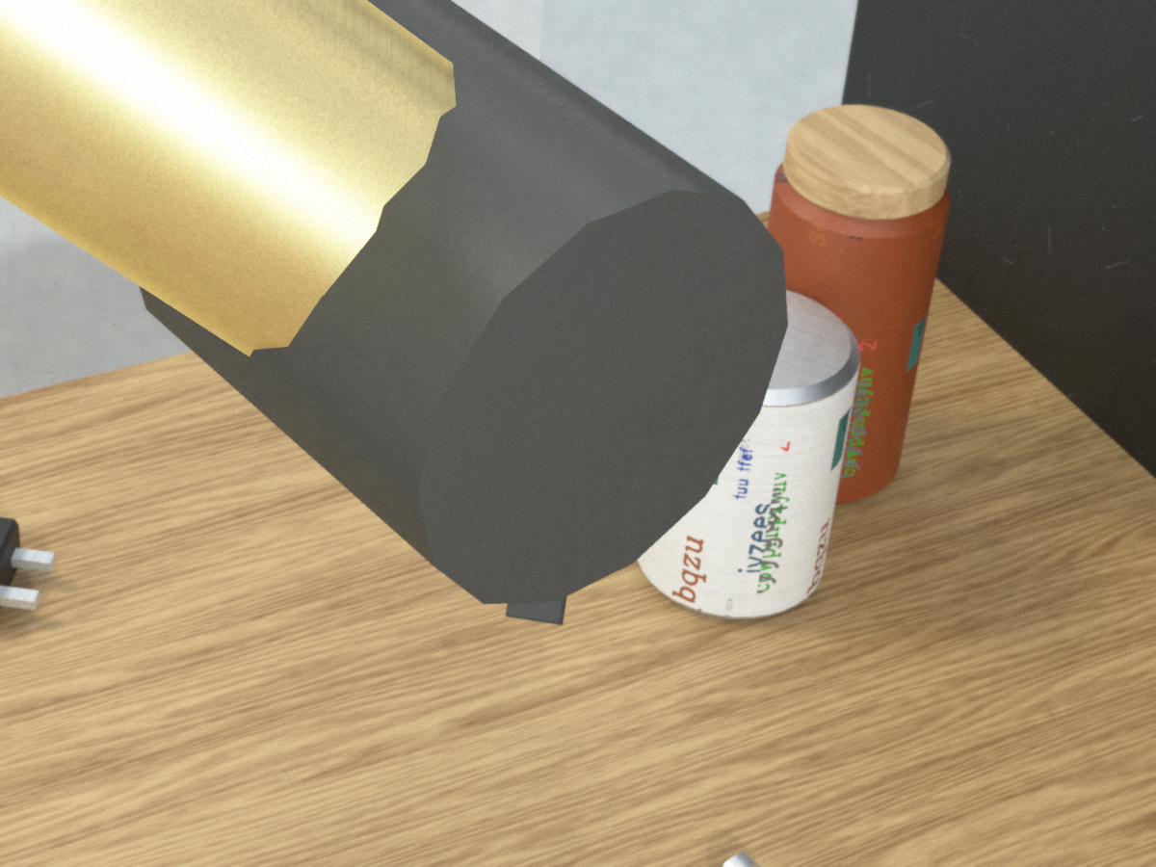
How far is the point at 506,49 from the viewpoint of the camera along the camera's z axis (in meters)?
0.47

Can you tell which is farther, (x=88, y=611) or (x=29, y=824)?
(x=88, y=611)

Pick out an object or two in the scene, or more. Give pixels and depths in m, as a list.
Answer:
- jar (866, 259): 0.988 m

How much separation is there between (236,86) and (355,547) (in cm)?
61.4

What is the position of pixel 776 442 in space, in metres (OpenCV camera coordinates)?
(0.072, 0.003, 0.952)

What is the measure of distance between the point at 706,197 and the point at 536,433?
48 mm

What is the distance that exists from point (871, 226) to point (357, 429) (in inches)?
22.51

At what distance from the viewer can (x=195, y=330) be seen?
0.47 metres

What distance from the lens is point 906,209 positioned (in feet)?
3.22

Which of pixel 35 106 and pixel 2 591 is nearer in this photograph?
pixel 35 106

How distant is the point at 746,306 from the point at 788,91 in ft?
8.90

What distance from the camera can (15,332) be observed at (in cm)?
148.1

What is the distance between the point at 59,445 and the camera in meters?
1.06

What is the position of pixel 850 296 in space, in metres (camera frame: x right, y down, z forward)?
(0.103, -0.052, 0.999)

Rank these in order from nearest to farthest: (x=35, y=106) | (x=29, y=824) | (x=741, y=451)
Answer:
(x=35, y=106), (x=29, y=824), (x=741, y=451)

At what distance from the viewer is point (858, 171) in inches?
38.61

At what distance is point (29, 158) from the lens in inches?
16.56

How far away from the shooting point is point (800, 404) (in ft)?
3.10
